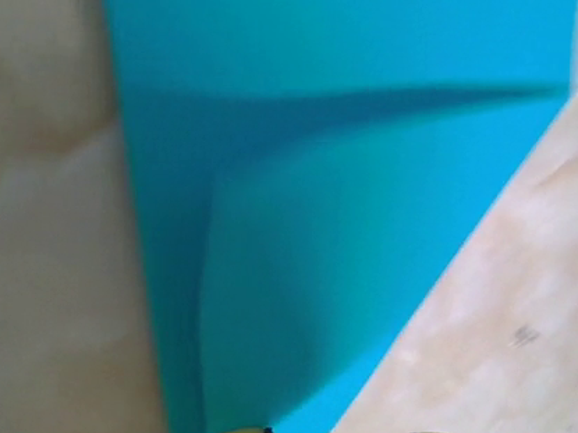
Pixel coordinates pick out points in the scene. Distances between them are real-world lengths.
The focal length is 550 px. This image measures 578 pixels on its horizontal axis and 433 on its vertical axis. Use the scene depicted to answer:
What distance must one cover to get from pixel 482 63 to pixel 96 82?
7.3 cm

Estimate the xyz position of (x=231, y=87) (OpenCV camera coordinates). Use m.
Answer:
(-0.008, -0.020, 0.086)

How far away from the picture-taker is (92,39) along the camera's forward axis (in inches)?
2.97

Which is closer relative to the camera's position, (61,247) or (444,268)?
(61,247)

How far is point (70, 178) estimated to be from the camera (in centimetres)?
7.9

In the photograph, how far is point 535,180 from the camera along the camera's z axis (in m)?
0.129

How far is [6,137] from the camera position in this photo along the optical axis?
7.4 centimetres

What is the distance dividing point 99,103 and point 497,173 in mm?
85

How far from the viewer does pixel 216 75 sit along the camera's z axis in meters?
0.084

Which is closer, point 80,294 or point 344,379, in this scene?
point 80,294

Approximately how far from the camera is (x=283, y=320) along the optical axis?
0.338ft

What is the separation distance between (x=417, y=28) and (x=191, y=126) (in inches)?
1.78

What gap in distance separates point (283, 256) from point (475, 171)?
1.91 inches

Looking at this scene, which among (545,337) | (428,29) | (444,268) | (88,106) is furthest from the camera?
(545,337)

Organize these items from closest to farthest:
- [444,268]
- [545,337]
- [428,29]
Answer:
1. [428,29]
2. [444,268]
3. [545,337]

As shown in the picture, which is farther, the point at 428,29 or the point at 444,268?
the point at 444,268

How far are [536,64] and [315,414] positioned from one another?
90 mm

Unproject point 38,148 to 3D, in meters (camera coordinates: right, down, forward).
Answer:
(-0.033, -0.009, 0.076)

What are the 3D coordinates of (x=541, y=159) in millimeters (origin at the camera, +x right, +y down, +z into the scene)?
(61, -14, 128)

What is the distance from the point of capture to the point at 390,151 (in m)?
0.104

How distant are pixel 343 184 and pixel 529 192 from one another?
5.6 cm

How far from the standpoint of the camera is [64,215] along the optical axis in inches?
3.14

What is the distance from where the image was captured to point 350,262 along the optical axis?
4.20 inches
